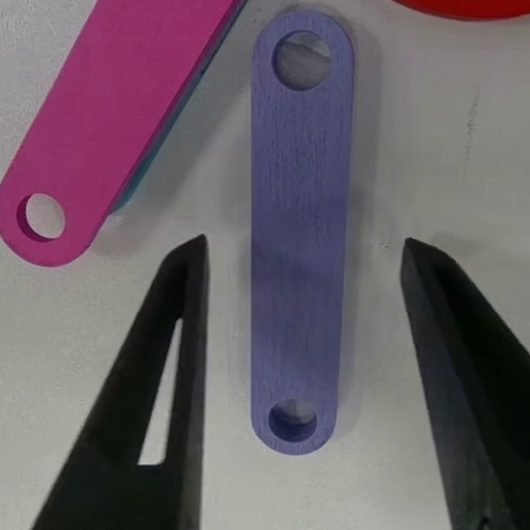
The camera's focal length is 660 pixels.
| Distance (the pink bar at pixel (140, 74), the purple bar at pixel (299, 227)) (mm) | 41 |
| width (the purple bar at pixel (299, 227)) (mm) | 19 |
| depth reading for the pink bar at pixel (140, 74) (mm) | 116 |
